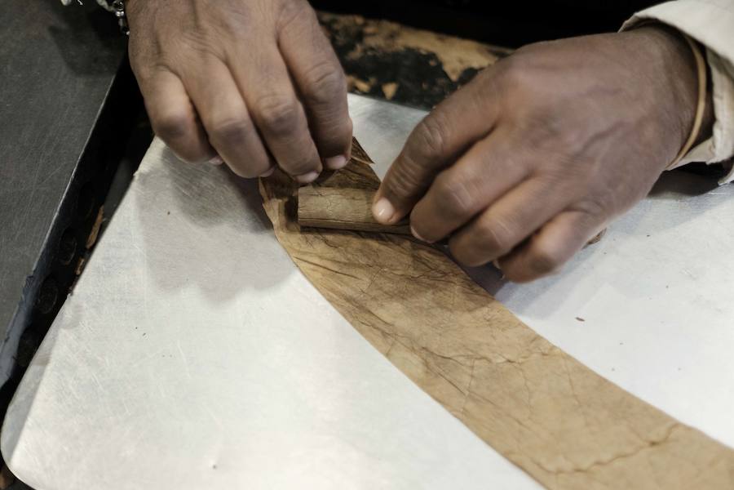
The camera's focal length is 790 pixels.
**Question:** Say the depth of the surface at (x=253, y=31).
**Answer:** Roughly 34.2 centimetres.

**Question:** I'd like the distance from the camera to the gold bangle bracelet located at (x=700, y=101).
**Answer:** Roughly 36.0 centimetres.

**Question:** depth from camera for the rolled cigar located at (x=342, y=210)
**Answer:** The camera is 38.2 centimetres from the rolled cigar located at (x=342, y=210).

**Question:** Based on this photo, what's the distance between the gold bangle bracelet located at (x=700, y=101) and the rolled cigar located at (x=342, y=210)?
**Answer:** Just about 17.3 centimetres.

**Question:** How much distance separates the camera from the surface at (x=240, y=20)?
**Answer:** I'd say 34.5 centimetres.

